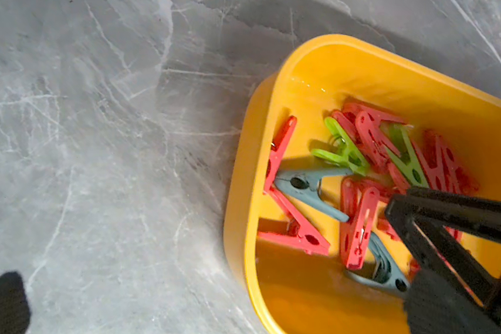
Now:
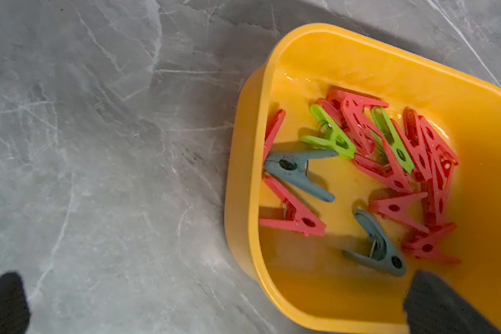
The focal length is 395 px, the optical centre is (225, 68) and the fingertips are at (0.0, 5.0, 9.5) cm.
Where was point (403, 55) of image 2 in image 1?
[427, 73]
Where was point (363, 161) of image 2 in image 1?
[375, 179]
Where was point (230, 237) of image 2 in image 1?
[227, 248]
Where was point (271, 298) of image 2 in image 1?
[263, 322]
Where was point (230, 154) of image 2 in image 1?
[235, 161]
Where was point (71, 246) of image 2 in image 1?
[66, 244]
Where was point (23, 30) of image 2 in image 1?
[30, 20]
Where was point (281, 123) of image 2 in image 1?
[291, 133]
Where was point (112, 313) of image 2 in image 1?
[103, 315]
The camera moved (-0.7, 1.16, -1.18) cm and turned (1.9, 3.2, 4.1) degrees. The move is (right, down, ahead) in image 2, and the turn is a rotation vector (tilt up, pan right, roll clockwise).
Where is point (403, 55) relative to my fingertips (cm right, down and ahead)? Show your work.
Same point in image 1: (427, 73)
Lens distortion: small
With the camera's turn undone = (427, 73) rotated by (-1.9, -3.2, -4.1) degrees = (400, 72)
Parallax in y = 72 - 55 = 17 px
Pixels from centre = 72 - 68 = 4 px
Depth = (focal length × move down - pixels from centre × move ahead) / parallax = (395 × 1.16 - 4 × (-1.18)) / 17 = (458.2 - (-4.72)) / 17 = 462.92 / 17 = 27.2 cm
Right of the camera = (x - centre x) × depth / focal length = (403 - 225) × 27.2 / 395 = 12.3 cm
Down from the camera = (y - centre y) × depth / focal length = (55 - 68) × 27.2 / 395 = -0.9 cm
Offset = (right, down, depth) - fingertips = (12.3, -0.9, 27.2) - (0.0, 5.0, 9.5) = (12.3, -5.9, 17.7) cm
Is that point where the fingertips would close? no
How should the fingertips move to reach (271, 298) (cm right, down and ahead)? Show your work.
Same point in image 1: (263, 322)
Lens distortion: small
With the camera's turn undone = (263, 322) rotated by (-1.9, -3.2, -4.1) degrees = (260, 337)
Parallax in y = 337 - 298 = 39 px
Pixels from centre = 337 - 68 = 269 px
Depth = (focal length × move down - pixels from centre × move ahead) / parallax = (395 × 1.16 - 269 × (-1.18)) / 39 = (458.2 - (-317.42)) / 39 = 775.62 / 39 = 19.9 cm
Right of the camera ≈ 2.3 cm
Down from the camera ≈ 10.8 cm
Offset = (right, down, depth) - fingertips = (2.3, 10.8, 19.9) - (0.0, 5.0, 9.5) = (2.3, 5.8, 10.4) cm
Is that point where the fingertips would close? no
